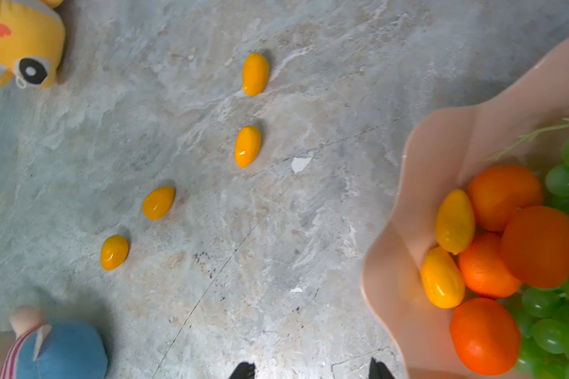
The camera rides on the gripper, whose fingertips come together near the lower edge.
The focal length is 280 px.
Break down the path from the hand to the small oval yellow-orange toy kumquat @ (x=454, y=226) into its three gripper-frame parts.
Right 10 centimeters / up 0 centimeters / forward 10 centimeters.
